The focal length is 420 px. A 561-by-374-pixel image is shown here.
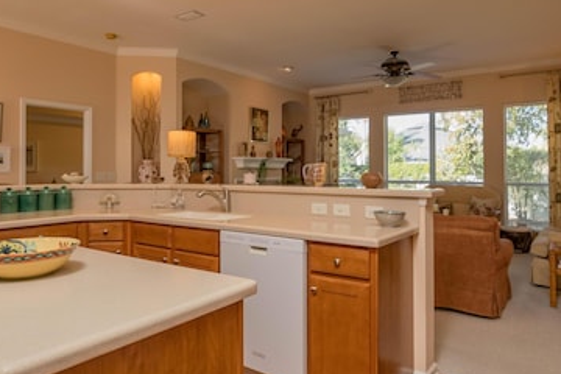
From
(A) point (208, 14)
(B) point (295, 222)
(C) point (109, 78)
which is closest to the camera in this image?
(B) point (295, 222)

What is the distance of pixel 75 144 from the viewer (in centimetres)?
924

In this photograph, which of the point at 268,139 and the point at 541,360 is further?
the point at 268,139

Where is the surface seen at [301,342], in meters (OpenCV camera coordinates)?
(0.11, 0.82, 2.31)

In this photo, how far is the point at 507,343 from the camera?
3174mm

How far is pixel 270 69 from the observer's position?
22.5ft

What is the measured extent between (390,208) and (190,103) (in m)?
5.05

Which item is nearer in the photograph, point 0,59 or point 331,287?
point 331,287

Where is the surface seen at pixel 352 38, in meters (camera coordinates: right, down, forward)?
(0.91, -1.89, 5.25)

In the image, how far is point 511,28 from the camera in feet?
16.2

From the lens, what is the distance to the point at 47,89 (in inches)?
187

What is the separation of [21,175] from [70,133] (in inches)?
195

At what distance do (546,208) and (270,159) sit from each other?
172 inches

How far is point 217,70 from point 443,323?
181 inches

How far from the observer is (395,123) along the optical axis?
7855 millimetres

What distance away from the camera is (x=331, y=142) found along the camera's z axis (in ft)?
27.5

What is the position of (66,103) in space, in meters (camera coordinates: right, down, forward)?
(-2.59, -1.02, 4.93)

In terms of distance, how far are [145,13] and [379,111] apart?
4.90 metres

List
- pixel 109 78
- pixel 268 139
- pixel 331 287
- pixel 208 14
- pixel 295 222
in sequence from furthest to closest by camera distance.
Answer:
pixel 268 139 > pixel 109 78 > pixel 208 14 > pixel 295 222 > pixel 331 287

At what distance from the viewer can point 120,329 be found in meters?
0.86

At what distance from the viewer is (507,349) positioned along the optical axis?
307cm

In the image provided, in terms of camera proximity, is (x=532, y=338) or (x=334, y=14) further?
(x=334, y=14)

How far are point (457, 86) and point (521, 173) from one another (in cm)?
173
